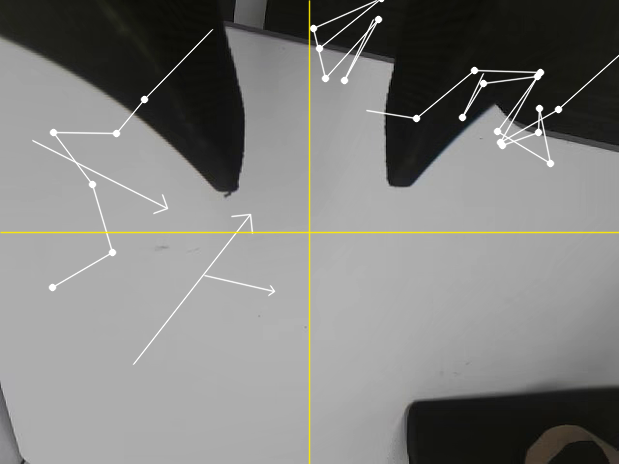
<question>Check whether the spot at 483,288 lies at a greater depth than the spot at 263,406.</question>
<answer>no</answer>
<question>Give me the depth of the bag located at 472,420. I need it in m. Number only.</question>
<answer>0.379</answer>
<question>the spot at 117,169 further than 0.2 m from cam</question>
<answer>yes</answer>
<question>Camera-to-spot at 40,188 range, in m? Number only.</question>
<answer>0.295</answer>
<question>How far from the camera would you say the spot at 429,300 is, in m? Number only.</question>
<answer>0.338</answer>
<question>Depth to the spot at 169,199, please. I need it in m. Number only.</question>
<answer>0.298</answer>
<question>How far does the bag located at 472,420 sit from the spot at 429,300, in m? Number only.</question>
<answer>0.116</answer>
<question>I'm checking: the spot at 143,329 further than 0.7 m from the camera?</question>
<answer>no</answer>
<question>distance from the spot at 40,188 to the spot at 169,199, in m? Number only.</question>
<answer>0.079</answer>
